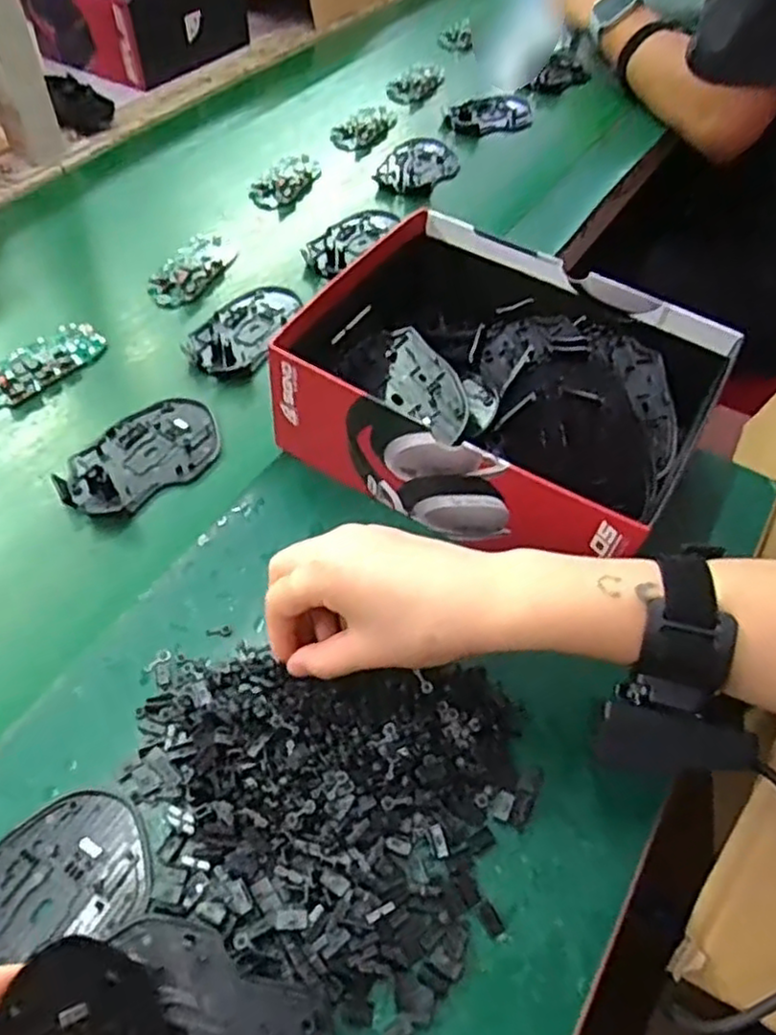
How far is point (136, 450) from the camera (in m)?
0.474
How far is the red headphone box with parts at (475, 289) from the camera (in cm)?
46.5
